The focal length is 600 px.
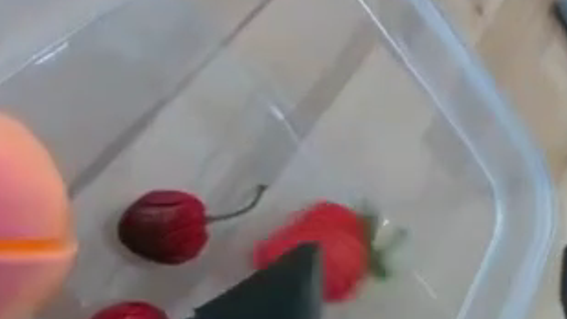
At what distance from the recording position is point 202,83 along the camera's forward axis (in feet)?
0.685

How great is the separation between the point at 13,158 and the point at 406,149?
0.163m

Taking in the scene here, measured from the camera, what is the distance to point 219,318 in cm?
7.7

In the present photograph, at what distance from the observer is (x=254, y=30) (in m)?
0.226

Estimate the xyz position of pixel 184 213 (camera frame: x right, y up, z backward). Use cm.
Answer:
(-2.7, -1.5, -17.4)

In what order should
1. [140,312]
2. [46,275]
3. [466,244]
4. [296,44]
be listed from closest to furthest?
[46,275], [140,312], [296,44], [466,244]

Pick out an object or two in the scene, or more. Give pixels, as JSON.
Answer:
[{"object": "small strawberry", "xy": [333, 246]}]

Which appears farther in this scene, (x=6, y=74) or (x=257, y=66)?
(x=257, y=66)

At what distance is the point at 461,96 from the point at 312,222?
0.219ft

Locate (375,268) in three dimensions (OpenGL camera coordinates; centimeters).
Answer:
(3.6, -4.3, -22.9)

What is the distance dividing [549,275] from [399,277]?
0.106 meters

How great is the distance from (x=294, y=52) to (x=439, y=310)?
0.401 feet

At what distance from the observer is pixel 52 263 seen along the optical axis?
0.135 metres

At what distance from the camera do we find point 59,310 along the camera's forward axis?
170 millimetres

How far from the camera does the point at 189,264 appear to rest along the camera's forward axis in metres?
0.191

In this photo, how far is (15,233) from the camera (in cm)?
12.8

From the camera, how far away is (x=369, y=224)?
0.232 metres

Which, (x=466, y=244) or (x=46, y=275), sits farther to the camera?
(x=466, y=244)
